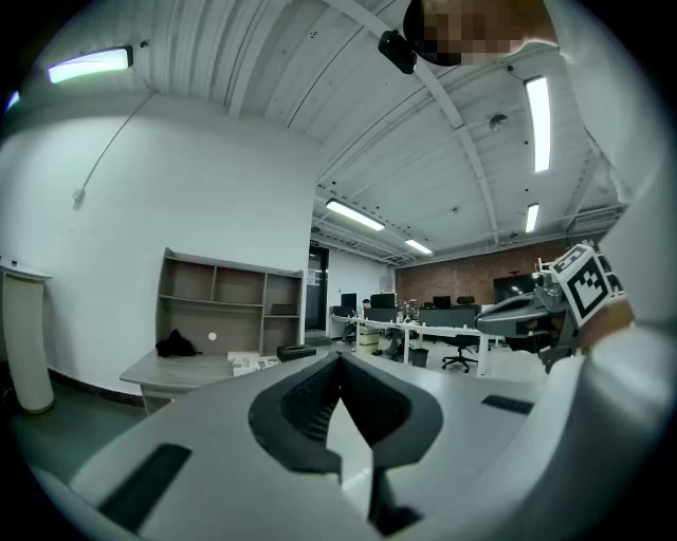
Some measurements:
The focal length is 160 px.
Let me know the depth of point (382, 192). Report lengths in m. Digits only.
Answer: 2.537
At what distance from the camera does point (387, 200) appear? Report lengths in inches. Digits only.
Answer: 107.0
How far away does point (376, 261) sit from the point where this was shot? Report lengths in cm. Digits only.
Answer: 575.1
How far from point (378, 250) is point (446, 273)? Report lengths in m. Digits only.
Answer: 2.524
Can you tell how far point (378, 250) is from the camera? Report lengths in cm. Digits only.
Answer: 517.0
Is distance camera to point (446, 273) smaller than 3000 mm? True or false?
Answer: False.
